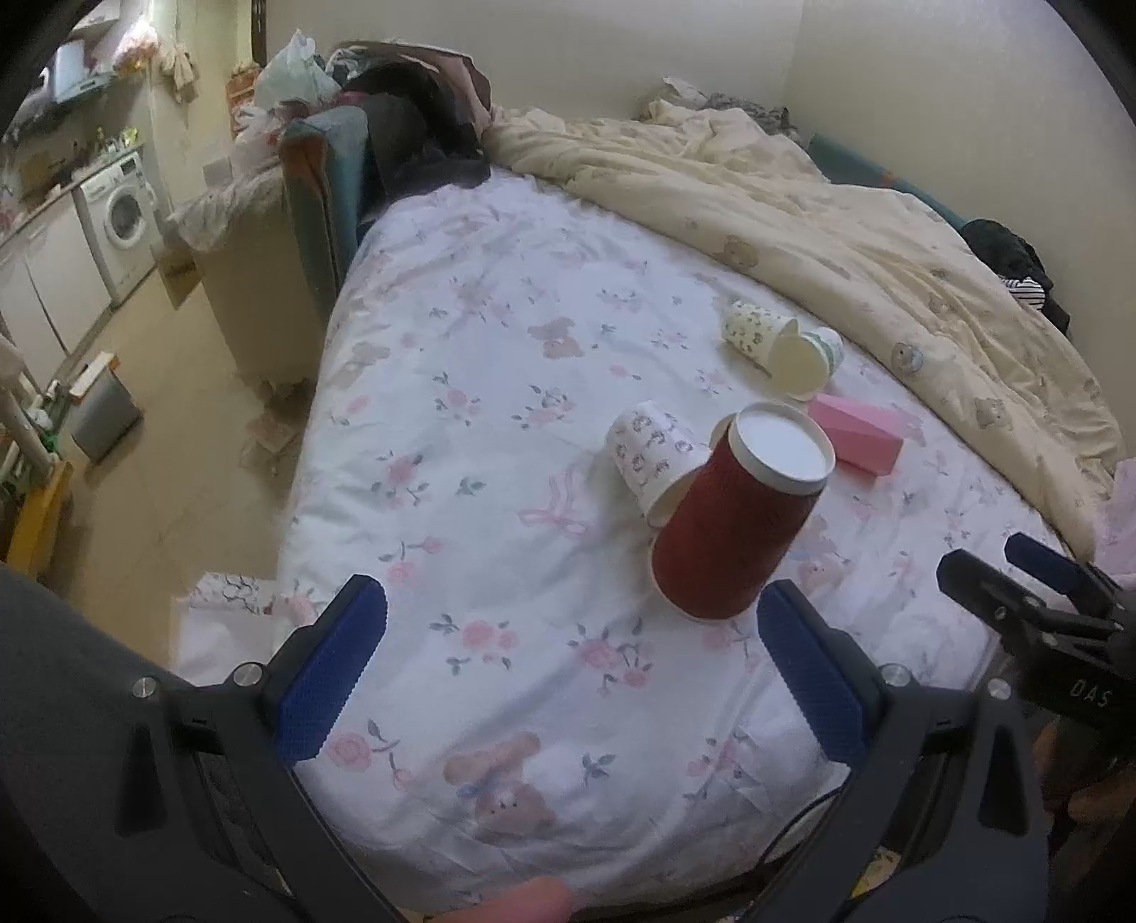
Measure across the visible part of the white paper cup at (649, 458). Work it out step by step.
Physical size: about 5.9 cm
Edges: (630, 488), (676, 418)
Size in the image = sqrt((676 - 630)^2 + (488 - 418)^2) = 84 px
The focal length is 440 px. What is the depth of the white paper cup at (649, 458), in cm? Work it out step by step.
Distance = focal length * physical size / size in the image = 440 * 5.9 / 84 = 30.9 cm
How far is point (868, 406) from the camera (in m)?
0.350
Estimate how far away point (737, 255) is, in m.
0.565
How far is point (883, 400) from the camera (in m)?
0.428
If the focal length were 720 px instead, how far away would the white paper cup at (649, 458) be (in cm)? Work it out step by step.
Distance = focal length * physical size / size in the image = 720 * 5.9 / 84 = 50.6 cm
